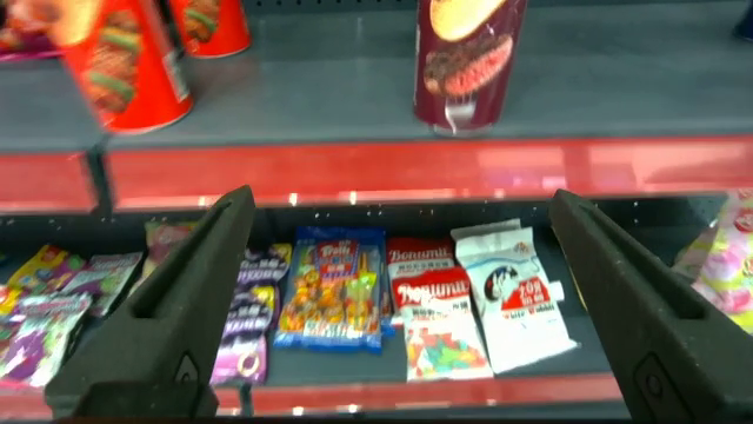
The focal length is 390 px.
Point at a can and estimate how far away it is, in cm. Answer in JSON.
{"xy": [466, 28], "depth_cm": 22.2}
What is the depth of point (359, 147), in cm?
26.6
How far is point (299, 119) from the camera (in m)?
0.29
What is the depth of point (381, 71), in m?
0.36
